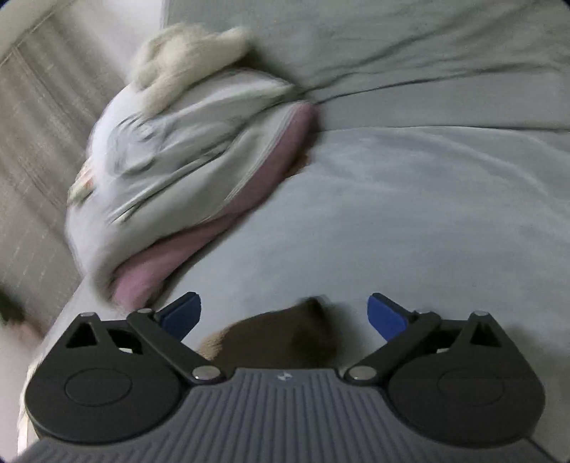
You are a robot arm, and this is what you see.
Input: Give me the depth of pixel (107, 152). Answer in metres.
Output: 0.358 m.
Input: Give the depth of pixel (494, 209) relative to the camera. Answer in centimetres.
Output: 16.2 cm.
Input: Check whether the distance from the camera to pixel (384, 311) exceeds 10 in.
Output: Nope.
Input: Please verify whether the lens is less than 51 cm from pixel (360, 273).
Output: Yep.
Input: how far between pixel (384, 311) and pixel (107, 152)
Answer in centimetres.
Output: 45.8 cm.
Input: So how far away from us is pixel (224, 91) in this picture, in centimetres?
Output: 38.3 cm.
